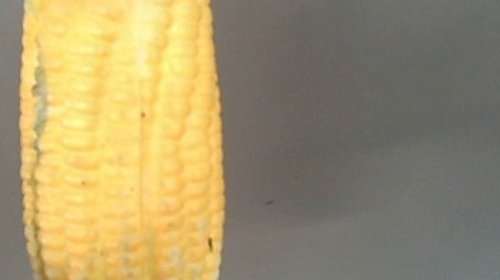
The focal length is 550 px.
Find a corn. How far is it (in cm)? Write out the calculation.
Location: (118, 87)
Opposite edges: (25, 195), (223, 187)
Apparent size = √((223 − 25)² + (195 − 187)²) = 198 px
Real size ≈ 4.4 cm
Depth = focal length × real size / apparent size = 550 × 4.4 / 198 = 12.2 cm
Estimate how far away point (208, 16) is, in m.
0.12
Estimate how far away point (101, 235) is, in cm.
11.9
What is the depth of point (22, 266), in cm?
32.5
